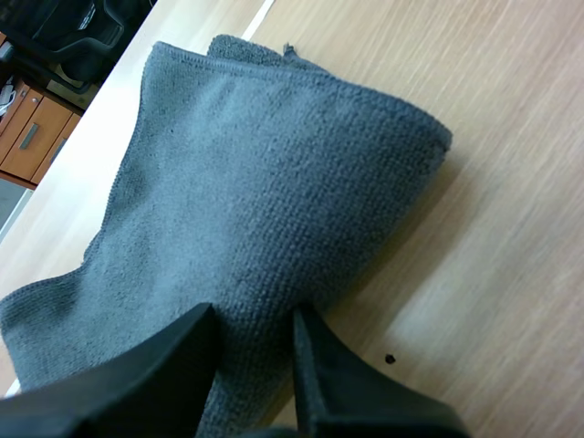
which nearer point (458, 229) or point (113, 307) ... point (458, 229)
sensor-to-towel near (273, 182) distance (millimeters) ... 115
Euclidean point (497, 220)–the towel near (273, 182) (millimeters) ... 75
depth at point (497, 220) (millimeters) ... 115
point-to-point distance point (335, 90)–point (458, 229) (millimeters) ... 63
